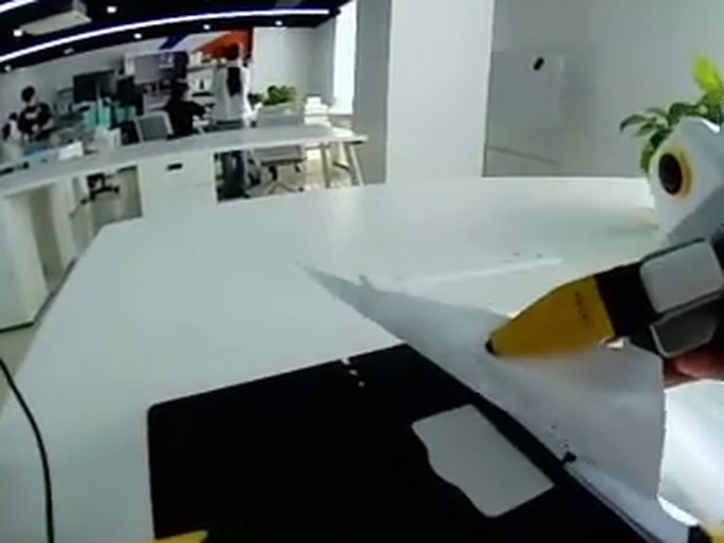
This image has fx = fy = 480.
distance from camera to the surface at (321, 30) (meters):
6.66
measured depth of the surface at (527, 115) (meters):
3.25
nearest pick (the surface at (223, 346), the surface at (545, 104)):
surface at (223, 346)
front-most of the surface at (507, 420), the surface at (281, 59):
surface at (507, 420)
